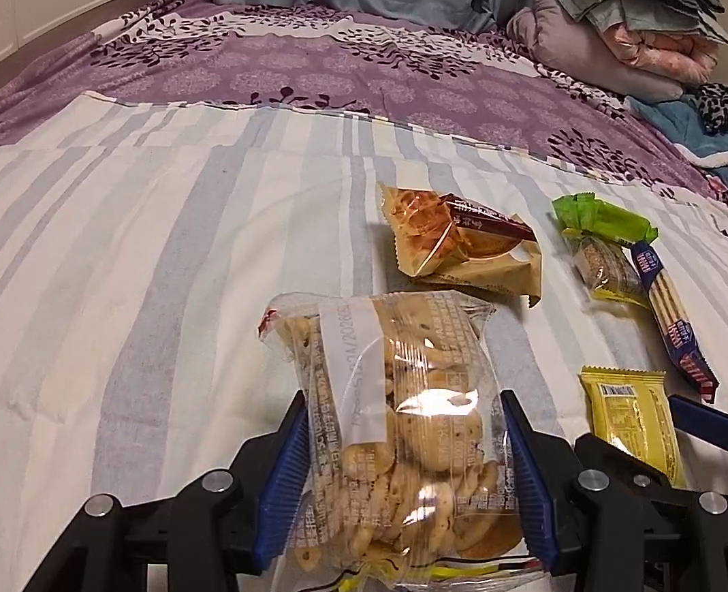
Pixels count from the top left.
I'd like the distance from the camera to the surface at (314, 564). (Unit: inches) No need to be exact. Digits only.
4

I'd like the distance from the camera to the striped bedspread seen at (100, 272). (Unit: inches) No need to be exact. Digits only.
8

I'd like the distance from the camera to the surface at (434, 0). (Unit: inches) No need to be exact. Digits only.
43

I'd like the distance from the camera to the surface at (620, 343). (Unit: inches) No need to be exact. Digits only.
9

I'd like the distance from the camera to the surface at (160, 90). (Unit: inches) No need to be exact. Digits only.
21

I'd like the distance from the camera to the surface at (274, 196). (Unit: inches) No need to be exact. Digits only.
11

